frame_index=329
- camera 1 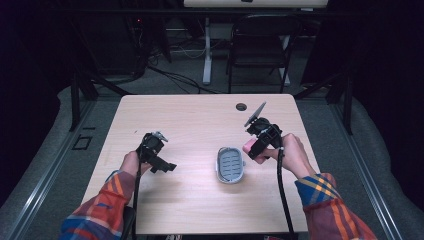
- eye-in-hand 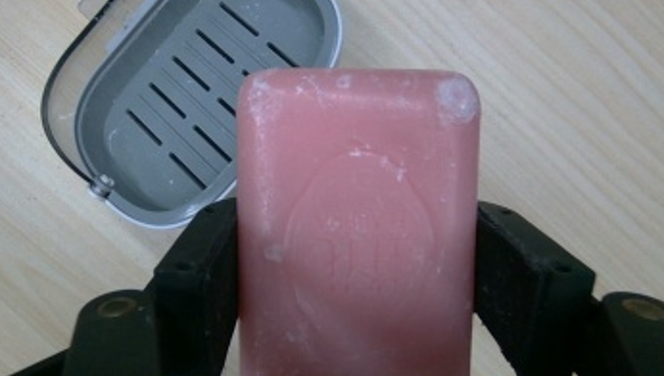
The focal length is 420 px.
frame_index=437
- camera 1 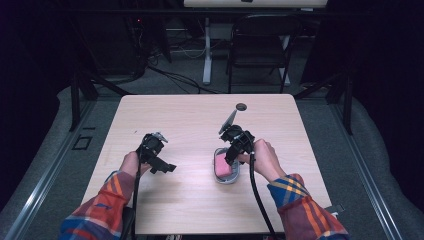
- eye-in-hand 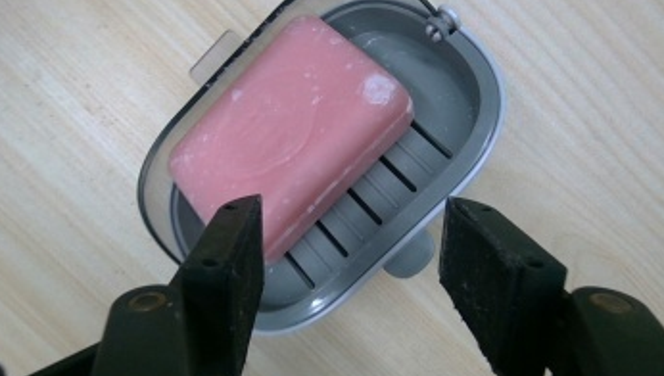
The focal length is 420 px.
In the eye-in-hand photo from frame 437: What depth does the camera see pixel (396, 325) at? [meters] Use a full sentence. From the look of it, pixel (396, 325) is 0.200 metres from the camera.
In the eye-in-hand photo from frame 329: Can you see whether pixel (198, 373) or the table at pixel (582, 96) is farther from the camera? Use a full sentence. When pixel (198, 373) and the table at pixel (582, 96) are compared by camera distance, the farther is the table at pixel (582, 96).
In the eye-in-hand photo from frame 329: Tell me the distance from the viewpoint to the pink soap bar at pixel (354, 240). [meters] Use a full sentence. The pink soap bar at pixel (354, 240) is at a depth of 0.082 metres.
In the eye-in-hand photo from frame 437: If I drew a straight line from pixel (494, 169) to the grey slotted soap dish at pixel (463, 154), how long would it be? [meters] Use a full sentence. In the real scene, pixel (494, 169) and the grey slotted soap dish at pixel (463, 154) are separated by 0.051 metres, point to point.
